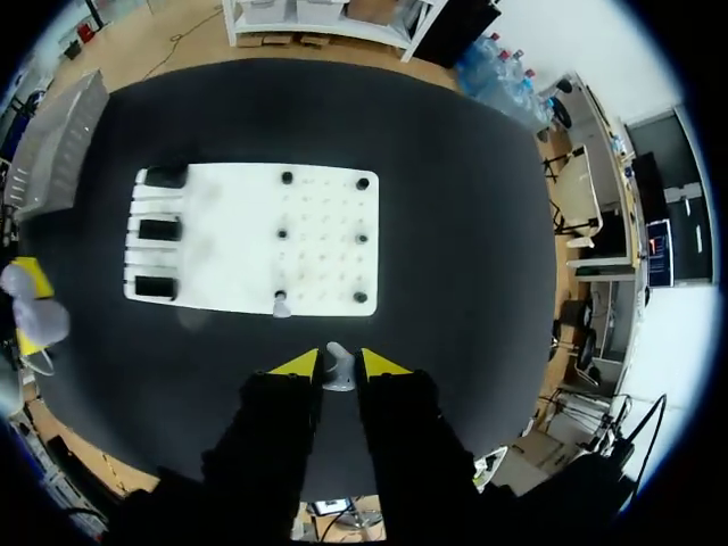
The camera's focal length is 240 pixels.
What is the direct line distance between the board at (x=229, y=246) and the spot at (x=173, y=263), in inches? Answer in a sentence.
The vector from the board at (x=229, y=246) to the spot at (x=173, y=263) has a length of 2.8 inches.
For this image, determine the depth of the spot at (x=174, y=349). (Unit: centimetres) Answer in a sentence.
Relative to the camera, the spot at (x=174, y=349) sits at a depth of 21.0 centimetres.
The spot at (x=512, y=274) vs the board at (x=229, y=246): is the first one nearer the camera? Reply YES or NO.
NO
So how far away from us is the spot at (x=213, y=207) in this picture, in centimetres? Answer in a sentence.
Relative to the camera, the spot at (x=213, y=207) sits at a depth of 21.8 centimetres.
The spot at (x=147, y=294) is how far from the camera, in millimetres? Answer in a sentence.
The range from the camera to the spot at (x=147, y=294) is 180 millimetres.
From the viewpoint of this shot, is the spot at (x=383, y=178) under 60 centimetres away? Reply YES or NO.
YES
